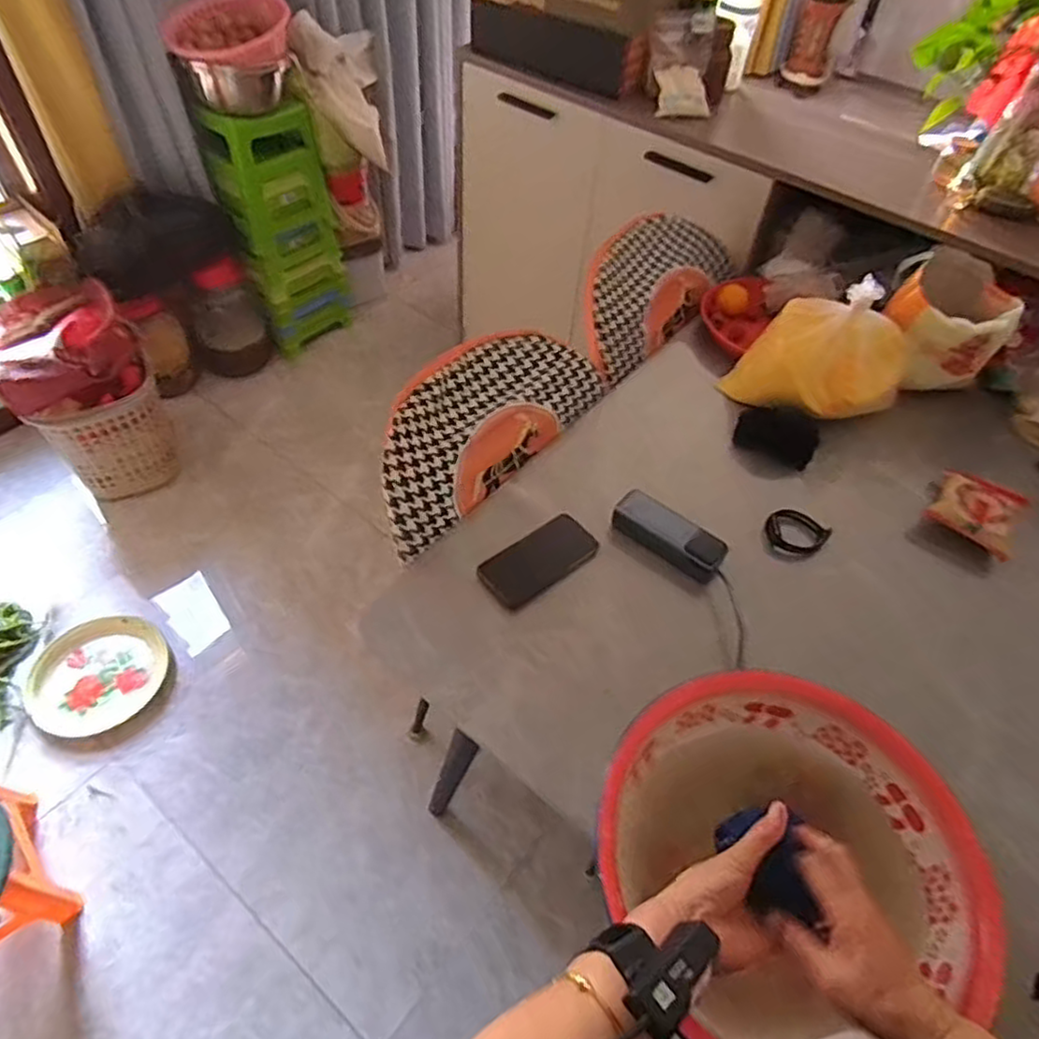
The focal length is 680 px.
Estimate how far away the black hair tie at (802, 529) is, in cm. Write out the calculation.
Edge pixels: (762, 533), (831, 533)
Physical size ≈ 10.0 cm
Size in pixels = 831 - 762 = 69 px
Depth = focal length * physical size / size in pixels = 680 * 10.0 / 69 = 98.6 cm
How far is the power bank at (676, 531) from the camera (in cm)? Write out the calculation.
Edge pixels: (617, 502), (720, 568)
Physical size ≈ 17.2 cm
Size in pixels = sqrt((720 - 617)^2 + (568 - 502)^2) = 122 px
Depth = focal length * physical size / size in pixels = 680 * 17.2 / 122 = 95.9 cm
